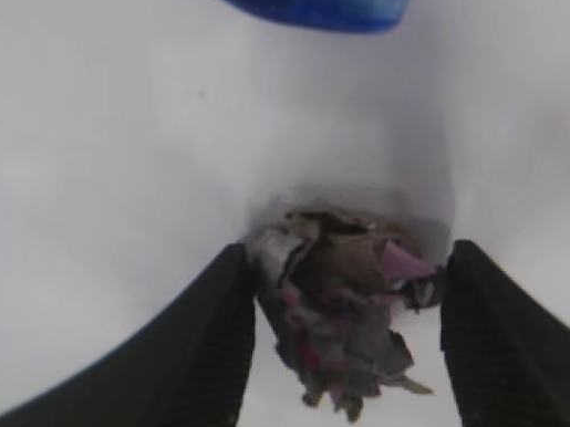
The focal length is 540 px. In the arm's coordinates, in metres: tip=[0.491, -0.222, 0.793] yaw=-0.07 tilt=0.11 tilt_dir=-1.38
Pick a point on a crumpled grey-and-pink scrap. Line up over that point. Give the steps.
Crumpled grey-and-pink scrap: pixel (348, 326)
Going straight down, the gripper lands at: (345, 257)
Error right in the picture ~ 0.000 m
Error up in the picture ~ 0.002 m
Picture right, in the arm's axes = (cos(yaw), sin(yaw)) = (cos(-0.07), sin(-0.07)) = (0.998, -0.070)
Picture up, in the arm's axes = (-sin(yaw), cos(yaw)) = (0.070, 0.998)
Move = error right * picture right + error up * picture up = 0.000 * (0.998, -0.070) + 0.002 * (0.070, 0.998) = (0.000, 0.002) m
Target = tip + move = (0.491, -0.222) + (0.000, 0.002) = (0.491, -0.220) m
Distance to move = sqrt(0.000**2 + 0.002**2) = 0.002 m
Already lined up (within 0.02 m)? 0.002 < 0.02, so yes
